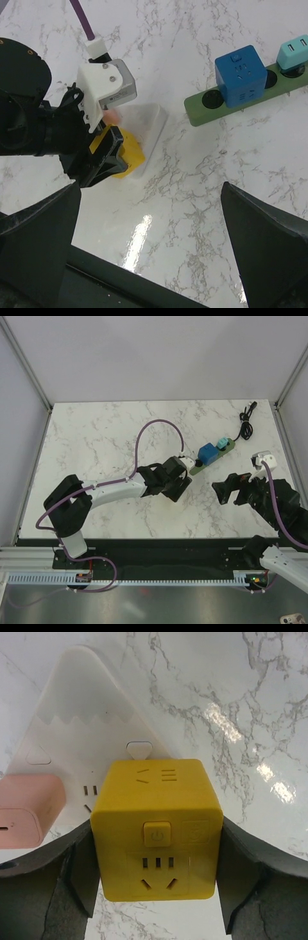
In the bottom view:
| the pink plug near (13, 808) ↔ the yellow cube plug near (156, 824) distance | 7.6 cm |
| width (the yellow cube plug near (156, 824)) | 5.7 cm |
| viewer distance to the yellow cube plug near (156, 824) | 11.0 cm |
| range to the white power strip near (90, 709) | 14.7 cm |
